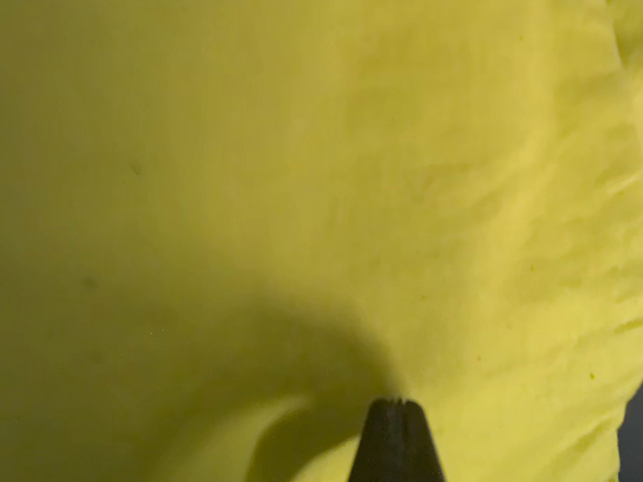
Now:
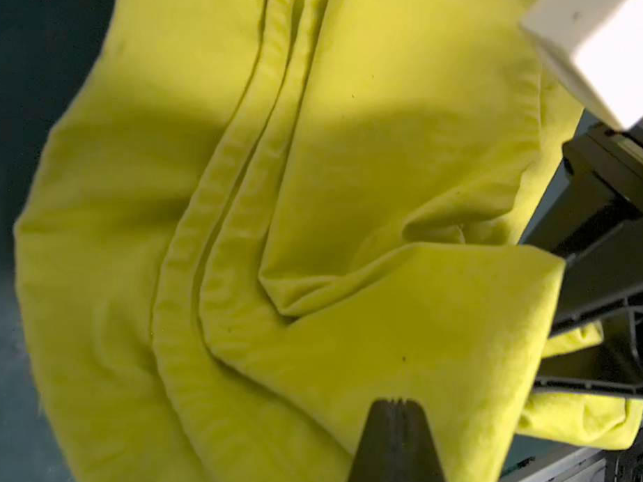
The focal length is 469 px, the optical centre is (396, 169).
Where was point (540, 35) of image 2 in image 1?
moved
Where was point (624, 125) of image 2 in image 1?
moved
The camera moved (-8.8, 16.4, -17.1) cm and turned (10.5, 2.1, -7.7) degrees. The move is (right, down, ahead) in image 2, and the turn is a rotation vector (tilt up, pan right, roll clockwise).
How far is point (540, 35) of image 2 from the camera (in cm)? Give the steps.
In image 1: it moved, so can't triangulate
Estimated depth ≈ 11.3 cm
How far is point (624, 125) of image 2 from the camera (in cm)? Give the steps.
In image 1: it moved, so can't triangulate
Estimated depth ≈ 10.6 cm
